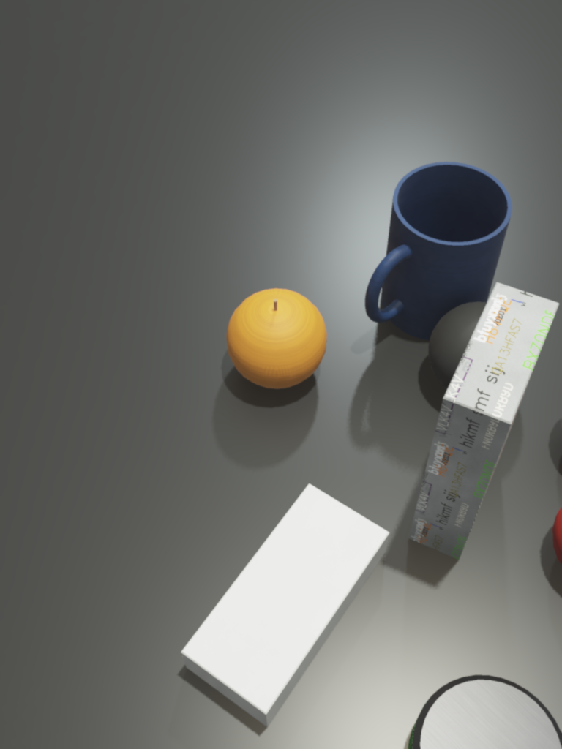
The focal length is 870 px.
From where this photo was taken, how far away is the mug at [433, 262] (millimeters)? A rough figure will do.
=> 610
Is the camera more than 1300 mm away from the surface at [339, 603]?
=> no
If you measured from the camera, would the surface at [429, 69] or the box at [479, 415] be closer?
=> box at [479, 415]
I want to know how far the surface at [205, 462] is from the mug at [433, 262]. (in millimeters) A rough figure will do.
=> 213
